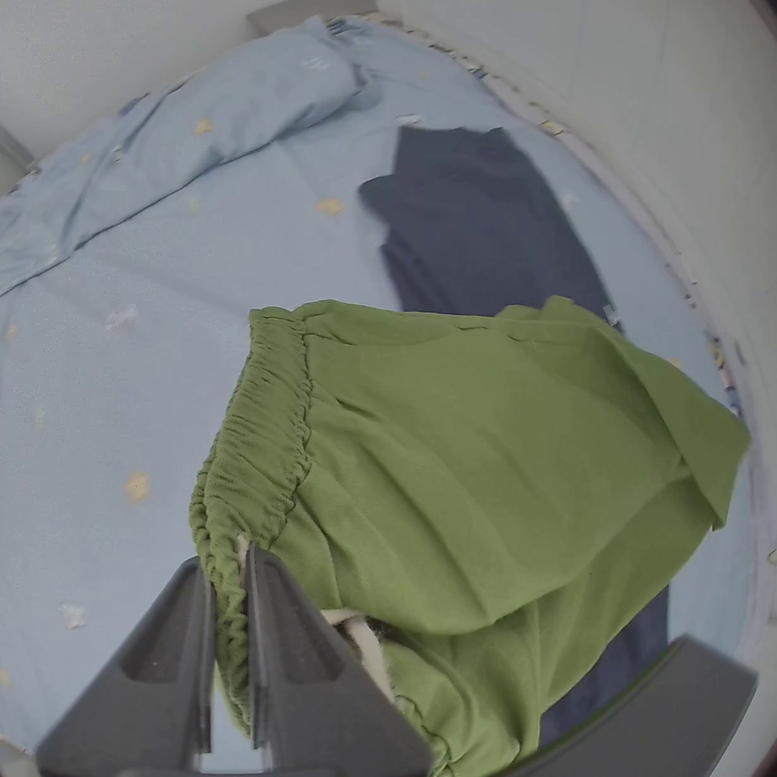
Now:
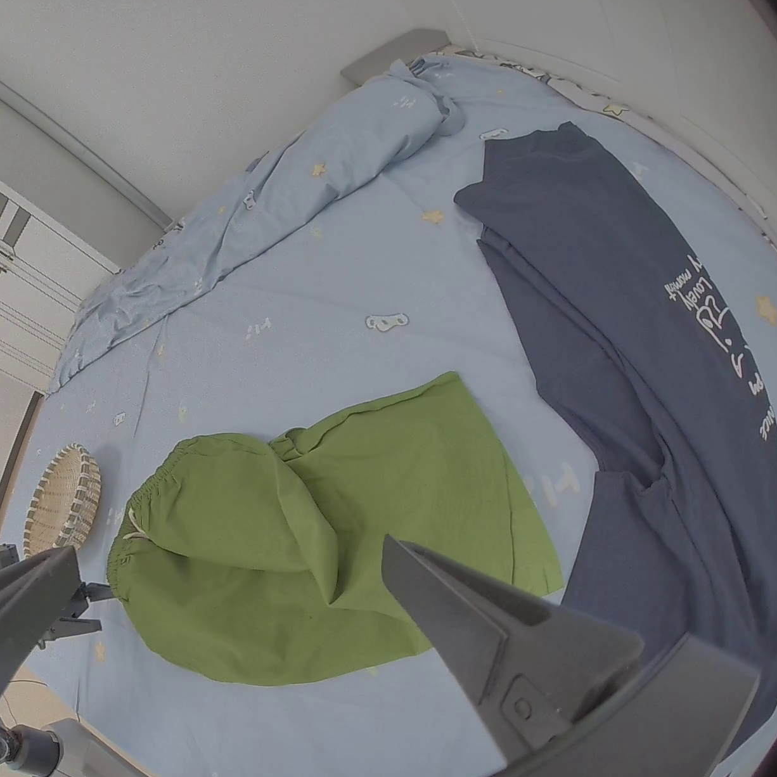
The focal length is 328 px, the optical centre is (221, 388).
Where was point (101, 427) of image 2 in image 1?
out of view
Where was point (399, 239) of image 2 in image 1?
[288, 227]
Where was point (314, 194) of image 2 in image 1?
[195, 155]
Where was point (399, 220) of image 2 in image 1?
[290, 203]
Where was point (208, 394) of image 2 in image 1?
[66, 396]
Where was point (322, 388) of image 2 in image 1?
[194, 405]
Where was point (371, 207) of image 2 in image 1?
[259, 180]
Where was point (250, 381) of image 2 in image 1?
[113, 385]
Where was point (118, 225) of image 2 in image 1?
out of view
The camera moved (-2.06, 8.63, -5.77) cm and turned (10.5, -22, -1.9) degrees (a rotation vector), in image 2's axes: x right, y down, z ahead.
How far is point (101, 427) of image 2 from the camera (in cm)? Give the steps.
In image 1: out of view, so can't triangulate
Estimated depth ≈ 81.0 cm
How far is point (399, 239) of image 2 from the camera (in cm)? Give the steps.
In image 1: (288, 227)
Lens distortion: too large to triangulate
Estimated depth ≈ 41.9 cm
